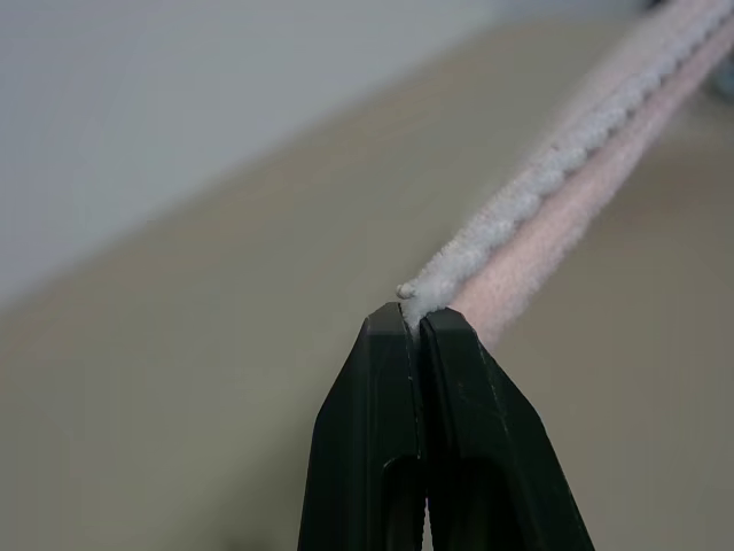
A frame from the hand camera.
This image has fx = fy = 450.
camera-to-spot at pixel [489, 434] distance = 6.1 centimeters
the spot at pixel [422, 346] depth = 8.0 centimeters
depth reading for the spot at pixel [509, 436] = 6.1 centimeters
the spot at pixel [462, 328] distance from lens = 7.8 centimeters
the spot at pixel [462, 328] distance from the spot at pixel [478, 396] = 1.5 centimeters
